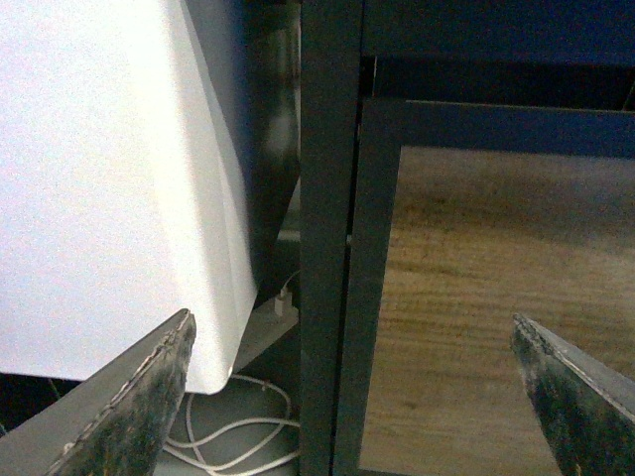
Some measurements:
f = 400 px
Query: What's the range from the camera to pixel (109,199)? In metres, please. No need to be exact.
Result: 0.24 m
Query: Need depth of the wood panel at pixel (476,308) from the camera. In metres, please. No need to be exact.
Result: 0.32 m
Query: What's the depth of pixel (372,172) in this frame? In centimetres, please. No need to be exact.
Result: 26 cm
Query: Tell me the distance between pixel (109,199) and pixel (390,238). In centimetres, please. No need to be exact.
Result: 19 cm
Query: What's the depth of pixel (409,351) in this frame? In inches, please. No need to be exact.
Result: 14 in
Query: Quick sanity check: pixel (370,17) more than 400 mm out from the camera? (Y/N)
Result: N
